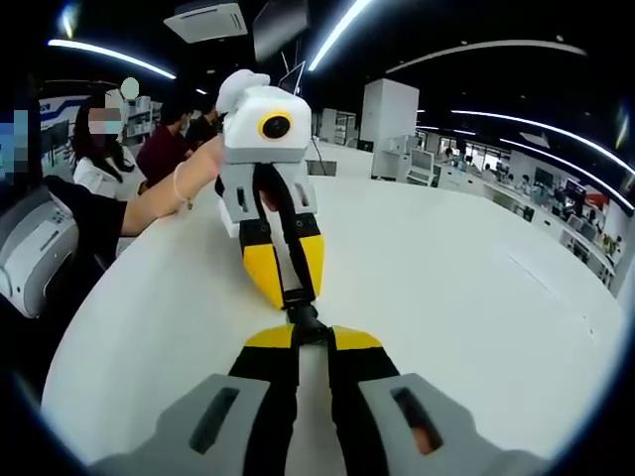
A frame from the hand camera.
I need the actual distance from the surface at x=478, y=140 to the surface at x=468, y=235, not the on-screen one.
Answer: 5.944 meters
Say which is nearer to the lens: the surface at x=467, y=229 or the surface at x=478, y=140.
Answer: the surface at x=467, y=229
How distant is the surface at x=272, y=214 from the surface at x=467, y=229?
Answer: 0.350 meters
